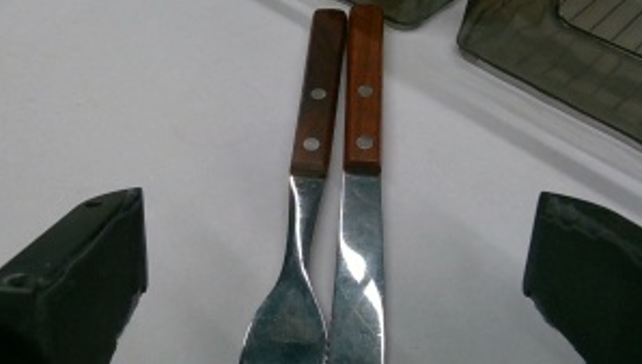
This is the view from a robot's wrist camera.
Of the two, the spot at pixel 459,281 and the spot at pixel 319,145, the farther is the spot at pixel 319,145.
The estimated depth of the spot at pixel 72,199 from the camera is 0.158 m.
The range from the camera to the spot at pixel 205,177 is 0.166 m.
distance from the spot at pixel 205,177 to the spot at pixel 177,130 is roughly 0.028 m
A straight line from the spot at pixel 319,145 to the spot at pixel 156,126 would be 0.067 m long.
